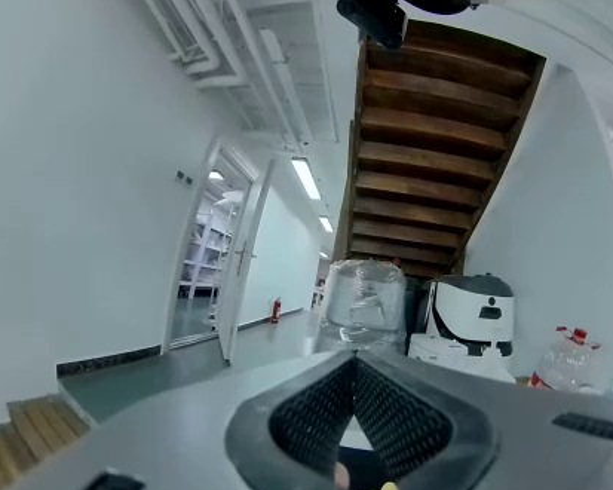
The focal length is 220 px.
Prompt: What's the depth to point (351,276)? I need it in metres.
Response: Depth: 1.351 m.

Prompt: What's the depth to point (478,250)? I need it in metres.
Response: Depth: 1.759 m.

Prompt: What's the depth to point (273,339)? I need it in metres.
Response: Depth: 2.935 m.

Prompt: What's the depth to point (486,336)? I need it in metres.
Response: Depth: 0.985 m.

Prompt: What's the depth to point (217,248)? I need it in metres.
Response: Depth: 5.333 m.

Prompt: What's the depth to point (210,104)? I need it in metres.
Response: Depth: 1.823 m.

